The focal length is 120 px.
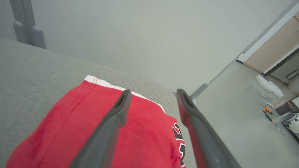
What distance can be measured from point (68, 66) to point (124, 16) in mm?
330

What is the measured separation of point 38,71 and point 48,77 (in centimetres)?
2.1

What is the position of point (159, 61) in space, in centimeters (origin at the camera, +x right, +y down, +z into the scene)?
(5.5, -12.4, 63.8)

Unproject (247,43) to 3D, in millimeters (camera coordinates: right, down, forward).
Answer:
(516, -214, 587)

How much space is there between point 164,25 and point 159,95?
339mm

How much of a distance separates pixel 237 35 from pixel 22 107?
78.3 centimetres

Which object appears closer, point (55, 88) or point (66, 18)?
point (55, 88)

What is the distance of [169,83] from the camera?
0.767m

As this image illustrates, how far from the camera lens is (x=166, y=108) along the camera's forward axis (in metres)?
0.299

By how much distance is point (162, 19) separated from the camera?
0.487 meters

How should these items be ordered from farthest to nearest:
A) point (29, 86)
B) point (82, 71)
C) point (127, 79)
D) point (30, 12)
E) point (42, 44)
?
1. point (42, 44)
2. point (30, 12)
3. point (127, 79)
4. point (82, 71)
5. point (29, 86)

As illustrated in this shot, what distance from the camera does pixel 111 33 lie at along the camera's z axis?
1.686ft

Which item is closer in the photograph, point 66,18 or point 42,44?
point 66,18

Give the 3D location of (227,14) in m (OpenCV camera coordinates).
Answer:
(0.337, -0.300, 0.484)

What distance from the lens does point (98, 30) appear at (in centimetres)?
50.2

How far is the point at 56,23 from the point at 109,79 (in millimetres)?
428

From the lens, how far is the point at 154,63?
64.5cm

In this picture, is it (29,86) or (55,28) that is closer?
(29,86)

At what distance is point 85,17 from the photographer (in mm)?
462

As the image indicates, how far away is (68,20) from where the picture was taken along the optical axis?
1.523 feet

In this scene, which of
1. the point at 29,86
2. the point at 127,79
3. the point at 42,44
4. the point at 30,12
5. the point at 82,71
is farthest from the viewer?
the point at 42,44

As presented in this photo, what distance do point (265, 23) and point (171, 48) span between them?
45.6 centimetres

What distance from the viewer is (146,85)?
336mm
